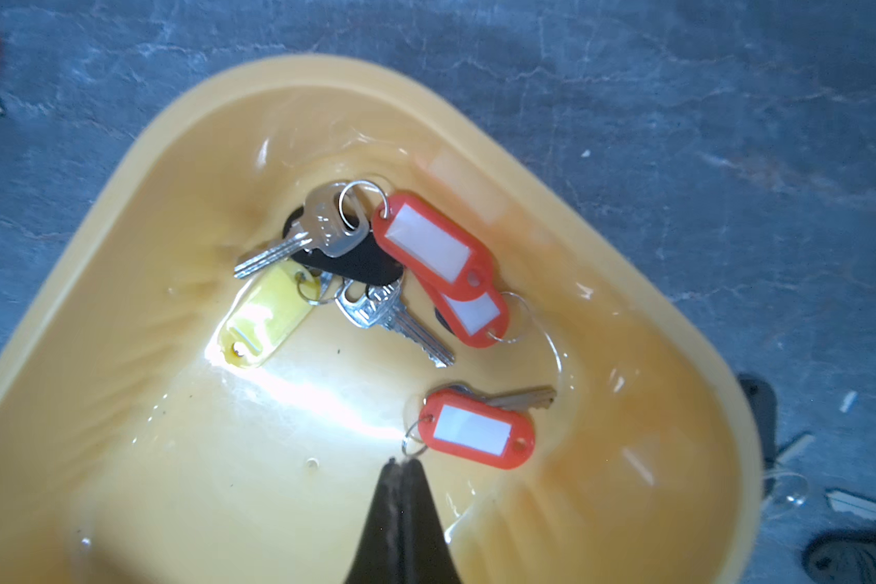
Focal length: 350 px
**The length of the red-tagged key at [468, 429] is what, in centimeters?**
The longest measurement of the red-tagged key at [468, 429] is around 4.6 cm.

